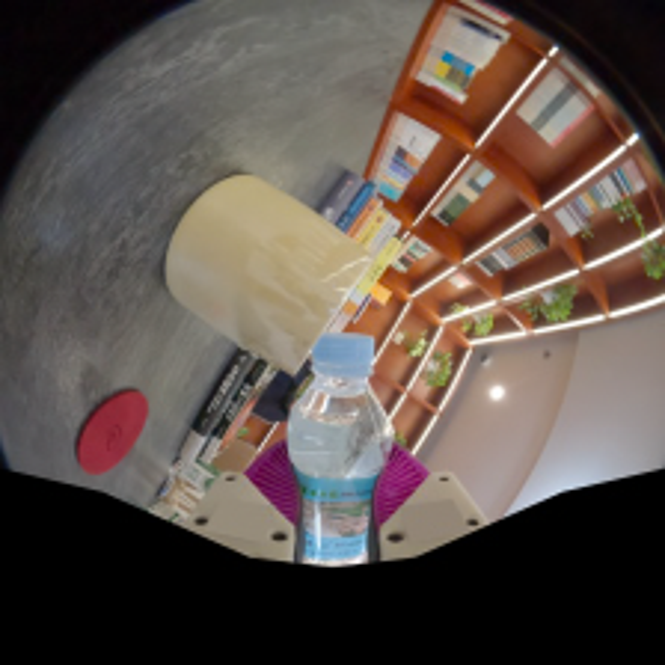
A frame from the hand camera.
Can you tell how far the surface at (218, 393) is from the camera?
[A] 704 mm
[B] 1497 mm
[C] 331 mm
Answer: C
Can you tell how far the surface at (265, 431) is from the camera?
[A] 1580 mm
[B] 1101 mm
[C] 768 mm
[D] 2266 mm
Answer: D
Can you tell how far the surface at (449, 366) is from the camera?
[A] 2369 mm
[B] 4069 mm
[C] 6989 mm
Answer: A
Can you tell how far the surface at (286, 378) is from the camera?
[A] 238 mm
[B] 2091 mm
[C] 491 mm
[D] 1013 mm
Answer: D
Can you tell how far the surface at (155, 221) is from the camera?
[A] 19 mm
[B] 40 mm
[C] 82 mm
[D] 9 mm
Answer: C
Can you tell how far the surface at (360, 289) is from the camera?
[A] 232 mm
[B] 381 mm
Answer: B
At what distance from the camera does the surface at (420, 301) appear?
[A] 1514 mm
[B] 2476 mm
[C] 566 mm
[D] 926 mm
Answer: B
